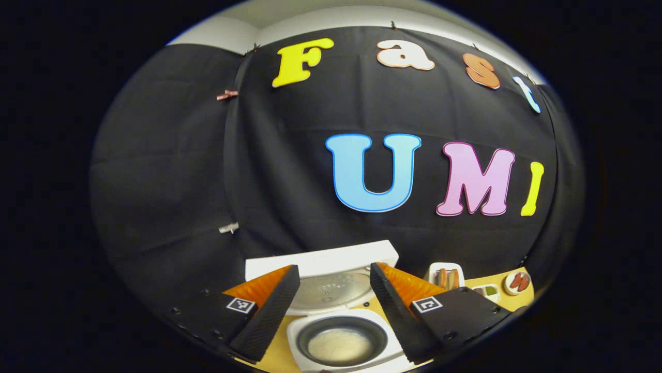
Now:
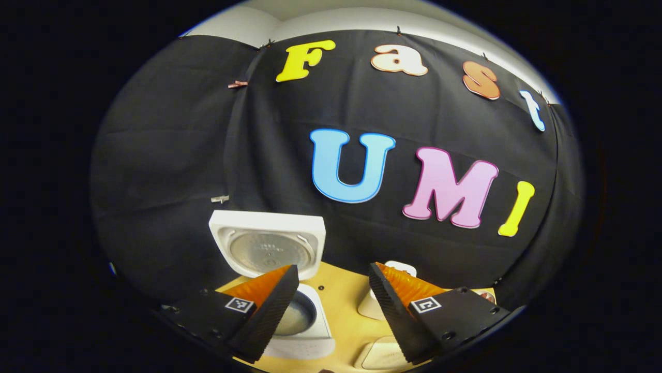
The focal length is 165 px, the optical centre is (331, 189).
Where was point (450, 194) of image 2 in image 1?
[478, 186]
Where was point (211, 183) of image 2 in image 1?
[215, 211]
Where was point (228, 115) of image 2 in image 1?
[222, 131]
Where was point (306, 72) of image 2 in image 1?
[307, 73]
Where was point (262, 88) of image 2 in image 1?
[257, 96]
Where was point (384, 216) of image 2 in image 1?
[419, 220]
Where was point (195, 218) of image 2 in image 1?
[207, 254]
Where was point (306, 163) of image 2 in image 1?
[324, 176]
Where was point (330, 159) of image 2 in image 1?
[353, 168]
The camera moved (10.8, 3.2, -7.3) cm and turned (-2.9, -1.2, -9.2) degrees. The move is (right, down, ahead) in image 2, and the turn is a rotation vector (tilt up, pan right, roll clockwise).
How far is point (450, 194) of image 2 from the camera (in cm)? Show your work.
In image 1: (478, 186)
Lens distortion: too large to triangulate
Depth ≈ 48.6 cm
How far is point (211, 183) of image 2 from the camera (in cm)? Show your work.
In image 1: (215, 211)
Lens distortion: too large to triangulate
Depth ≈ 68.3 cm
